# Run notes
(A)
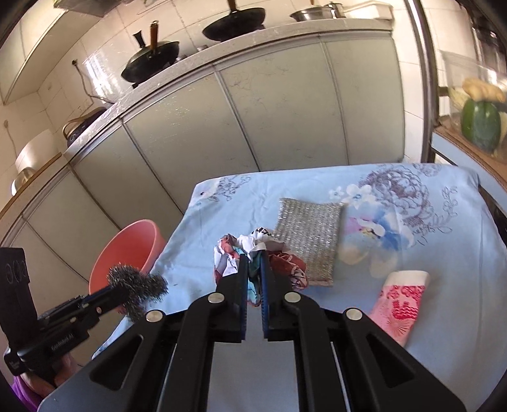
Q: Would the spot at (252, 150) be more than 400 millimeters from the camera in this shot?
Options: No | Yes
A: Yes
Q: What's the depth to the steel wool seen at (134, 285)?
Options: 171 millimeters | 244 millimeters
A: 171 millimeters
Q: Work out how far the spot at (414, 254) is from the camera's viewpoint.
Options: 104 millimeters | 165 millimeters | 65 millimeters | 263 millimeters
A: 165 millimeters
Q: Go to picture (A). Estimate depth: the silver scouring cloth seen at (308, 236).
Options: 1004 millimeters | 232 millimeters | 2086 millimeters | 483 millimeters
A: 232 millimeters
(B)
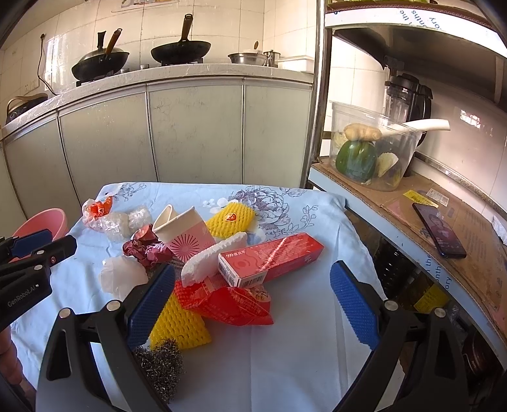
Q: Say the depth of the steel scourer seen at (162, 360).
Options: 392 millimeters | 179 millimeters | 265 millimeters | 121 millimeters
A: 121 millimeters
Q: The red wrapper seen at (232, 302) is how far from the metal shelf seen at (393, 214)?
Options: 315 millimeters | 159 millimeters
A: 315 millimeters
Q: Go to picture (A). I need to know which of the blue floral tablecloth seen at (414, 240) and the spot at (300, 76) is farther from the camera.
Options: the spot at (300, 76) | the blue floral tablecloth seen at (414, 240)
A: the spot at (300, 76)
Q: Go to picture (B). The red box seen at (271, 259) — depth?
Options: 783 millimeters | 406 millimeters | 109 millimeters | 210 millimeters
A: 210 millimeters
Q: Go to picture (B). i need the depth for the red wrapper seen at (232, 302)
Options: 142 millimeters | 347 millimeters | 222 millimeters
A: 142 millimeters
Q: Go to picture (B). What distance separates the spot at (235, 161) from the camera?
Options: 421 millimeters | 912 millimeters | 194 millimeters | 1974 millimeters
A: 912 millimeters
